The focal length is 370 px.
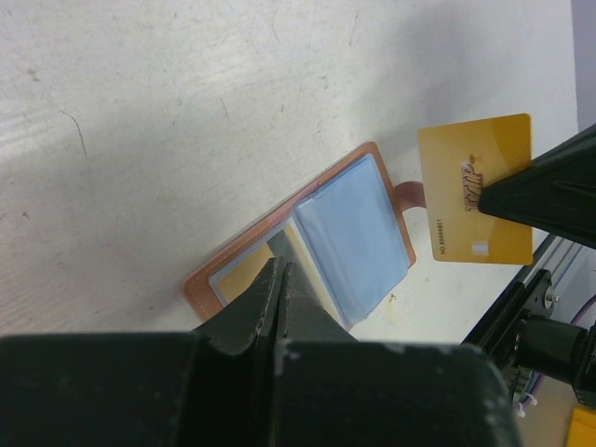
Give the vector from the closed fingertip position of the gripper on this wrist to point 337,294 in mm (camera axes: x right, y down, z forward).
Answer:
(32, 26, 85)

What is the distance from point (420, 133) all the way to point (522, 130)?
0.05 metres

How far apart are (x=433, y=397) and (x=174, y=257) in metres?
0.16

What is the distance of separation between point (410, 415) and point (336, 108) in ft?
0.73

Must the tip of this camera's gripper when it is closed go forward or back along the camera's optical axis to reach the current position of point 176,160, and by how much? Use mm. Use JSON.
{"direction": "forward", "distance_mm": 25}

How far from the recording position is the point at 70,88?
14.6 cm

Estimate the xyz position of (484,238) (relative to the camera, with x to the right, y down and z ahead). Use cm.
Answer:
(10.7, 0.6, 20.6)

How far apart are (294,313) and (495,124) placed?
149 mm

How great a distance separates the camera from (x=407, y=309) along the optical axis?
0.30 meters

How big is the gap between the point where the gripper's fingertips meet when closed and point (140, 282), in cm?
7.1

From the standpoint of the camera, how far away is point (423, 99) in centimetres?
28.3

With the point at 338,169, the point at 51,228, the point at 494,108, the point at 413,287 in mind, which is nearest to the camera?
the point at 51,228

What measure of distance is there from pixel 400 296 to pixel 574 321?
1.434 ft

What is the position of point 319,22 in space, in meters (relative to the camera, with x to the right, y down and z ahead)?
(0.014, -0.122, 0.217)

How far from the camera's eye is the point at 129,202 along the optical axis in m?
0.16

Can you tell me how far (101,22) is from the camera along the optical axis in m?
0.15

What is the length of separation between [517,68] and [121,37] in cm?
37.8

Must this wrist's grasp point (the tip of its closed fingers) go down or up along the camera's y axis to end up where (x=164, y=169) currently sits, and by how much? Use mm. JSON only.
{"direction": "up", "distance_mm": 44}

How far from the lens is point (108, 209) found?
0.520 feet

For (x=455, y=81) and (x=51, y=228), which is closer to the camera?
(x=51, y=228)

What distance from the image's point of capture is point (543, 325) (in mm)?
392

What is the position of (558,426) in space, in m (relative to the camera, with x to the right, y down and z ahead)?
(0.406, 0.309, 0.562)

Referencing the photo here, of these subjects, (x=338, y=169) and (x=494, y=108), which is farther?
(x=494, y=108)

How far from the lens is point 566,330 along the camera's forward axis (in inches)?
14.86

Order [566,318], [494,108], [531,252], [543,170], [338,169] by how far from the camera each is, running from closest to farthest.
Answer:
1. [543,170]
2. [531,252]
3. [338,169]
4. [494,108]
5. [566,318]

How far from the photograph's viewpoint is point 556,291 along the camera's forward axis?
1.645 feet

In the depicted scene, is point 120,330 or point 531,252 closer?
point 120,330
